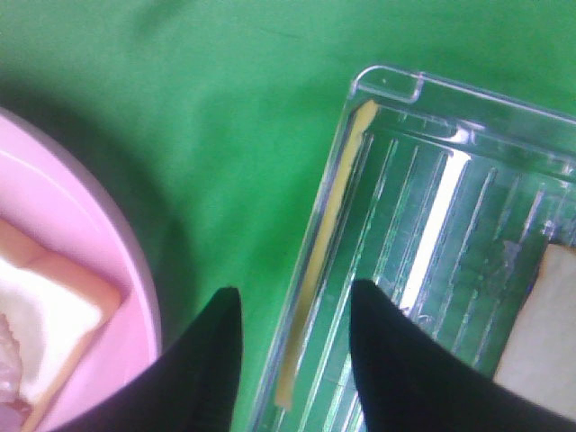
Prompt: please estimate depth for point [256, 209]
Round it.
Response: about 20 centimeters

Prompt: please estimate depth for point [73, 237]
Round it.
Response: about 20 centimeters

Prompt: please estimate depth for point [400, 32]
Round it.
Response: about 19 centimeters

